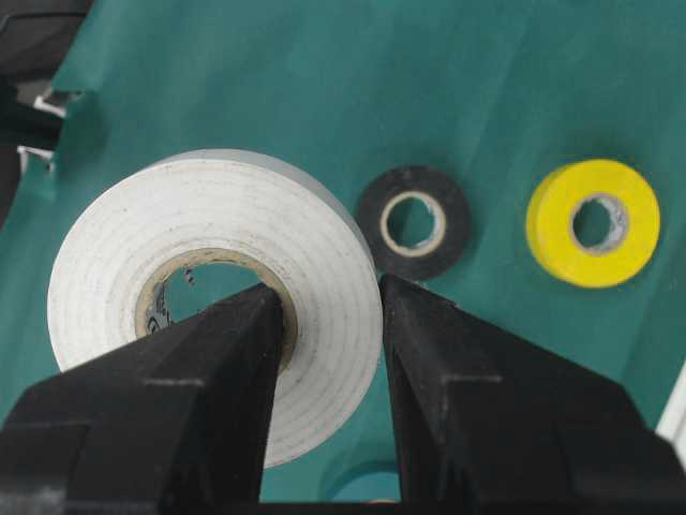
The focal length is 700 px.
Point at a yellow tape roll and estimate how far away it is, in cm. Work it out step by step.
Position in the image: (606, 181)
Edges: (526, 223), (659, 223)
Span in pixels = 659 - 526 = 133 px
True span ≈ 7.4 cm
Distance from the camera = focal length · true span / span in pixels = 700 · 7.4 / 133 = 38.9 cm
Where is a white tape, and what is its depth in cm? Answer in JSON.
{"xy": [237, 201], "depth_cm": 13.4}
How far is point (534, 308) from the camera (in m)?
0.420
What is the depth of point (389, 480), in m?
0.405
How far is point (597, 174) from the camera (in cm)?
38.6
